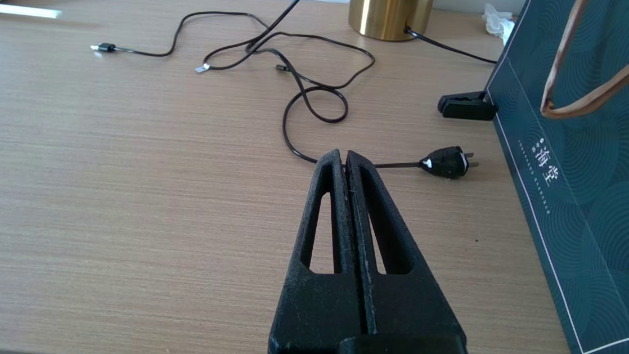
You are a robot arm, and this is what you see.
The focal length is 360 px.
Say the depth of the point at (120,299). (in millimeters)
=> about 270 millimeters
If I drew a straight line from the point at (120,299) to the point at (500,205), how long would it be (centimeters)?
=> about 33.4 centimeters
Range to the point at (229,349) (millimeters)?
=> about 250 millimeters
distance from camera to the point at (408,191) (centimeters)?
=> about 34.5 centimeters
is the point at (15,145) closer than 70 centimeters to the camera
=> yes
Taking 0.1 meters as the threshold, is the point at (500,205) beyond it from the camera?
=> yes
